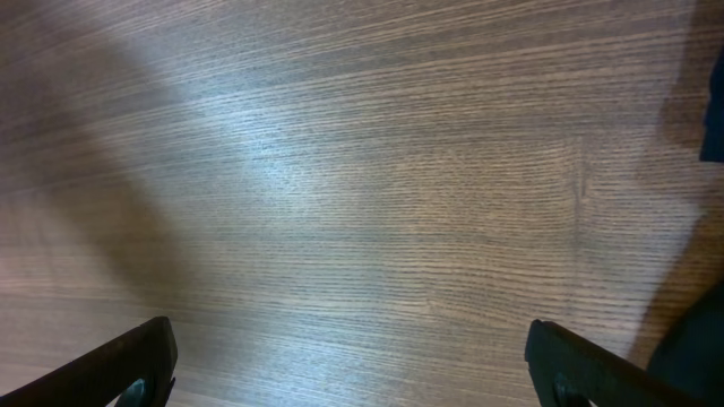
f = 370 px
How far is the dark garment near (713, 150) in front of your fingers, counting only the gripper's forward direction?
About 7.4 cm

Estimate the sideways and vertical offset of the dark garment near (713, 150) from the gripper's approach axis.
Right by 14.5 cm, then up by 2.8 cm

